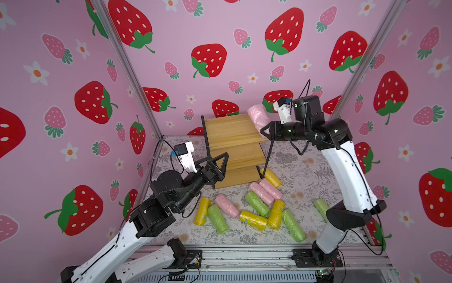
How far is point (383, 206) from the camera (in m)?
0.439
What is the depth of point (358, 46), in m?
0.828
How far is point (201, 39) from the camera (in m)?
0.818
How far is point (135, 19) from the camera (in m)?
0.741
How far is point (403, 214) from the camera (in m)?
0.682
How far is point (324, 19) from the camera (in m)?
0.750
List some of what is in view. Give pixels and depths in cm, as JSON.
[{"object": "aluminium frame rail", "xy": [220, 264], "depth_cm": 74.6}]
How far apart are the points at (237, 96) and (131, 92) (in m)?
0.587
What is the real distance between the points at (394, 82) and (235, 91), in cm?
73.0
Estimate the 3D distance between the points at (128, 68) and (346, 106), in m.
1.233
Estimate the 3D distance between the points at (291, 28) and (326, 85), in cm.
38.5
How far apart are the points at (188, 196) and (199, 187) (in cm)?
3.8
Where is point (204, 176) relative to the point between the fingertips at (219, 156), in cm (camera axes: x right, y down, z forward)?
-3.5, 5.6, -8.3
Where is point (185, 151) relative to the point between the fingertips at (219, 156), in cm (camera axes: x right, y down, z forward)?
-8.8, -1.7, -8.2
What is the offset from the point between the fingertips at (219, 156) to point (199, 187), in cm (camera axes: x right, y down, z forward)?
-5.0, 8.6, -8.1
